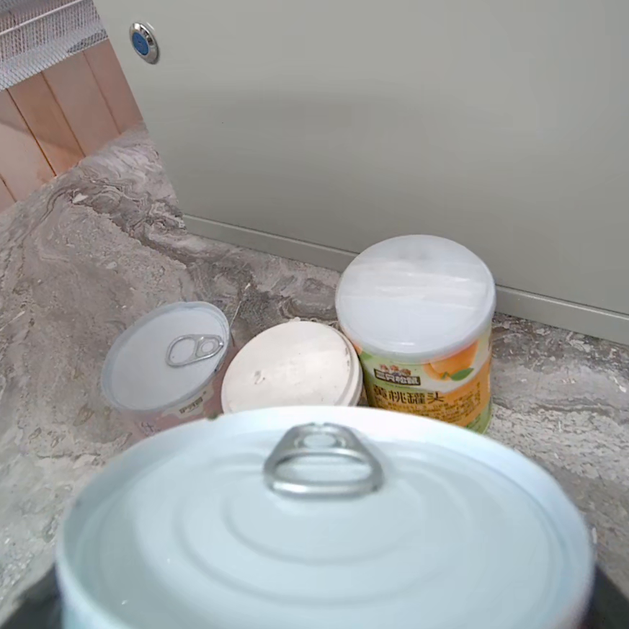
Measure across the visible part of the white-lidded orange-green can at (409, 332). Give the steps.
True span ~ 6.7 cm
Opposite edges: (342, 330), (491, 335)
Span in pixels = sqrt((491 - 342)**2 + (335 - 330)**2) = 149 px
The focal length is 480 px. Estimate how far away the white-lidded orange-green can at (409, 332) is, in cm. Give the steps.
Depth = focal length * true span / span in pixels = 480 * 6.7 / 149 = 21.6 cm
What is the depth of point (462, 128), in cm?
26.0
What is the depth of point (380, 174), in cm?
30.8
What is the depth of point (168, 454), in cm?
9.0
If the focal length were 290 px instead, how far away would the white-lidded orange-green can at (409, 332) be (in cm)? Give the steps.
Depth = focal length * true span / span in pixels = 290 * 6.7 / 149 = 13.0 cm
